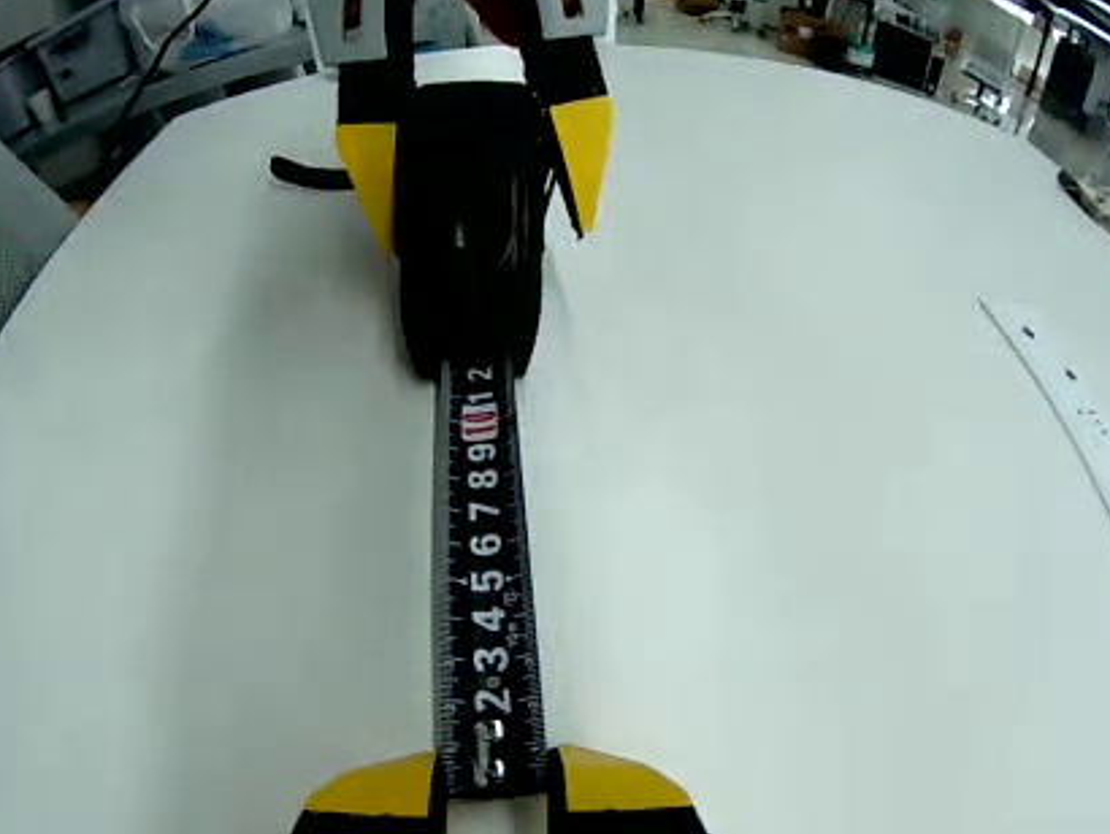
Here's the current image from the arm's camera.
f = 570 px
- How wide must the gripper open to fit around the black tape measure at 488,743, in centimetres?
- 2.2 centimeters.
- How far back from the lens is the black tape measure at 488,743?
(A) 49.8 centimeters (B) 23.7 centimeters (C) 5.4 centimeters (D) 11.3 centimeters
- D
